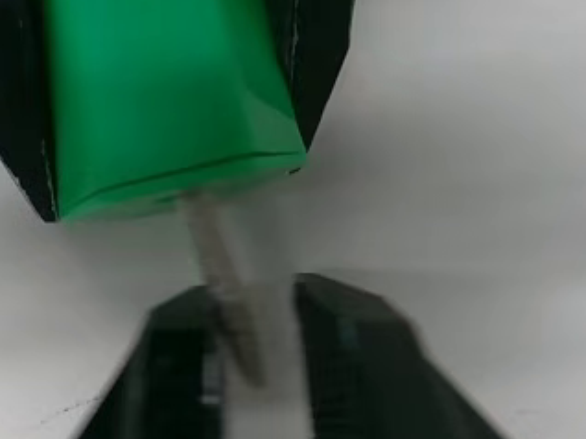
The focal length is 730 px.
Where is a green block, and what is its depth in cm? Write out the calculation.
Position in the image: (164, 76)
Opposite edges: (52, 91), (270, 35)
Span in the image = √((270 - 52)² + (91 - 35)²) = 225 px
Real span ≈ 2.7 cm
Distance from the camera = focal length × real span / span in the image = 730 × 2.7 / 225 = 8.8 cm
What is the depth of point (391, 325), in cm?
8.2
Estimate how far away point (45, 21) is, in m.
0.085
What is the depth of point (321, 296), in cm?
9.2
